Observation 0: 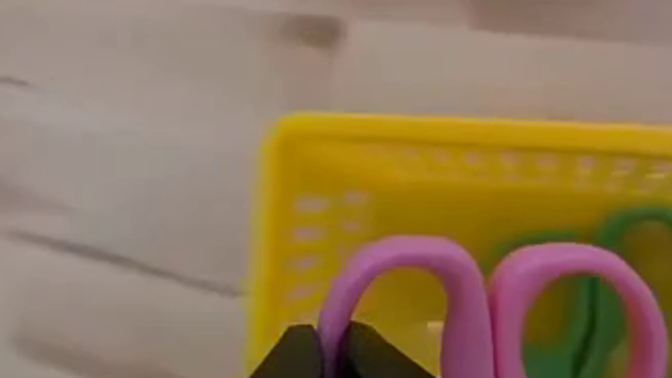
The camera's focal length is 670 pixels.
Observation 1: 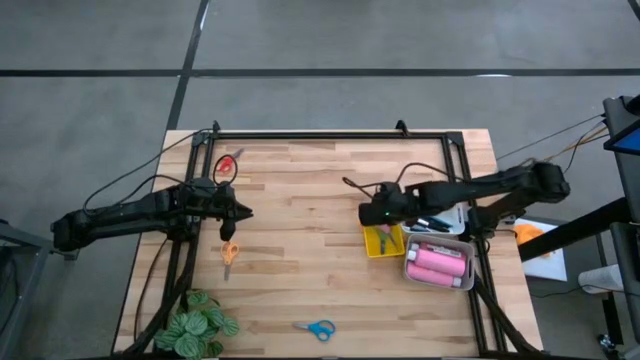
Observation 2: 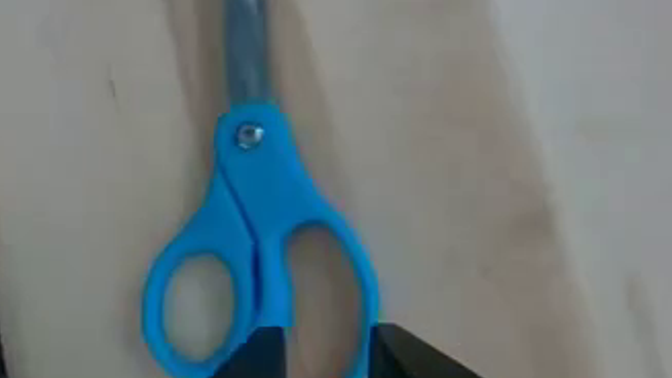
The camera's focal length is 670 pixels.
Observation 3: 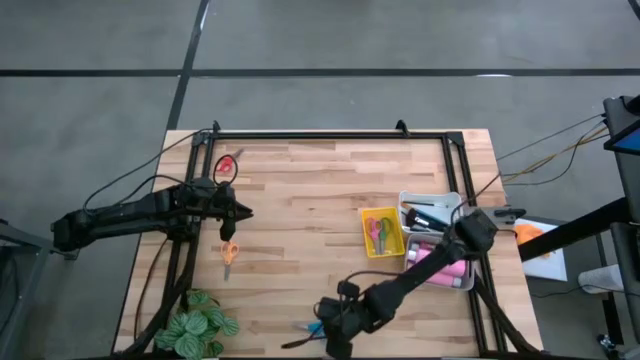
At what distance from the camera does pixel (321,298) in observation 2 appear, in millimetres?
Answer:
159mm.
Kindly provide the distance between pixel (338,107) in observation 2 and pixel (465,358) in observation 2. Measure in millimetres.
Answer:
Estimated: 67mm.
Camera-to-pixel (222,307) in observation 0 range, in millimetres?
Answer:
Close to 223mm.
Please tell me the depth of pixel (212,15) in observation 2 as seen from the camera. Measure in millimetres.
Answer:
Estimated at 176mm.
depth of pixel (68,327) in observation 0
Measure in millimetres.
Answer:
Pixel (68,327) in observation 0 sits about 245mm away.
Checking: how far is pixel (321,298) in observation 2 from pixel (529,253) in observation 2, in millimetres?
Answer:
~49mm
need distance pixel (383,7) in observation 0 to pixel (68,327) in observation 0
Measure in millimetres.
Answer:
Approximately 162mm.
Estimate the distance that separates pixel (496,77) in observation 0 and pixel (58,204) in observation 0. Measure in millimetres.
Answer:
The distance is about 160mm.
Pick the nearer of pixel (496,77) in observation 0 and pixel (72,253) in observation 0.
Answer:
Looks like pixel (496,77) in observation 0.
